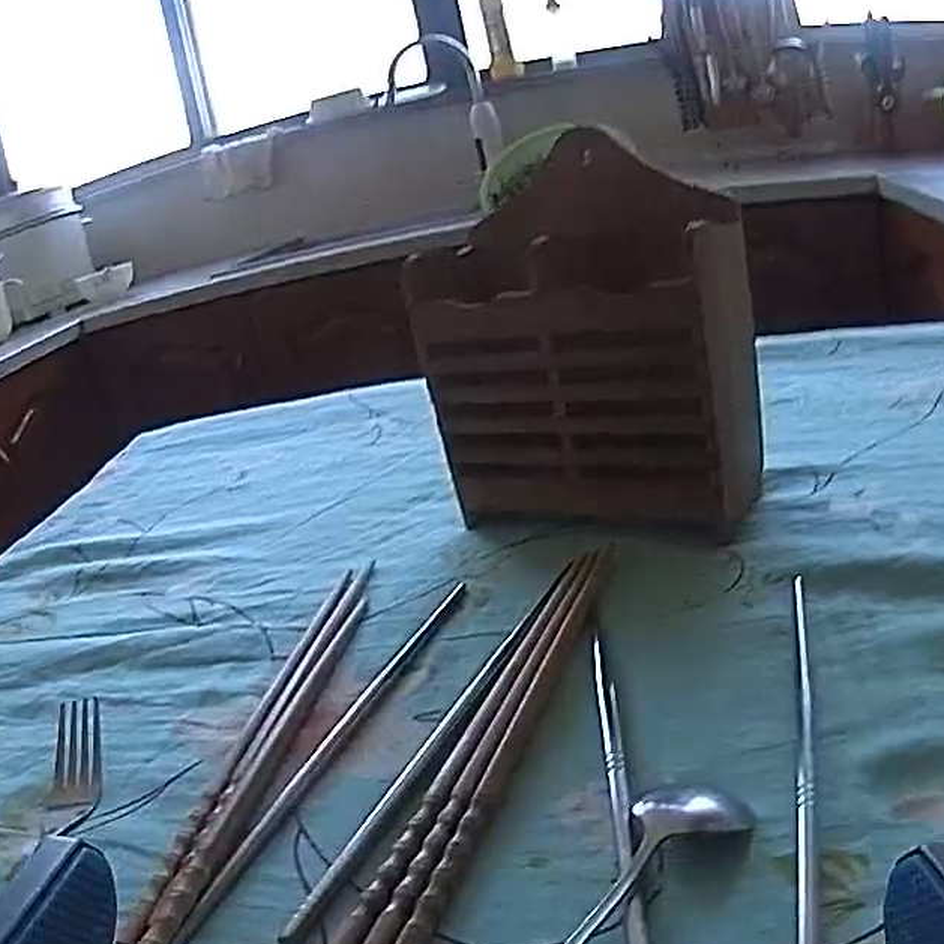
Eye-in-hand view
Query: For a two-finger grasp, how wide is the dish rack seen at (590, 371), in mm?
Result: Best guess: 144mm.
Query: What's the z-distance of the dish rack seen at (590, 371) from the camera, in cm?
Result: The depth is 36.4cm.
